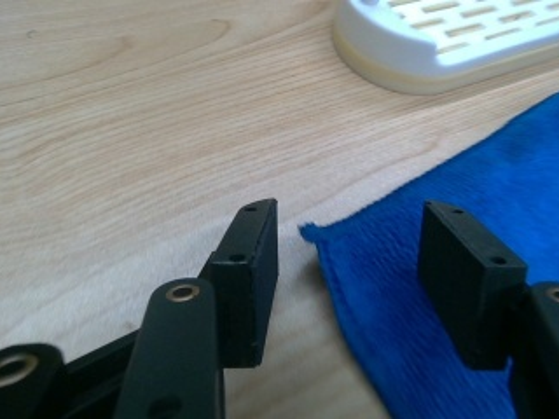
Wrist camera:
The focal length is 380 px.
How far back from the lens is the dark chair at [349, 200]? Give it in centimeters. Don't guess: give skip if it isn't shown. skip
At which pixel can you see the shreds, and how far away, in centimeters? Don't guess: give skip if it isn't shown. skip
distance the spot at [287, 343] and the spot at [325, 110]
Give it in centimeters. 9.0
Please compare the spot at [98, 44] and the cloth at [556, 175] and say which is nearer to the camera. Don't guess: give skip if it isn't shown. cloth at [556, 175]
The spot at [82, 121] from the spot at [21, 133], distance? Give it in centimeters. 2.0
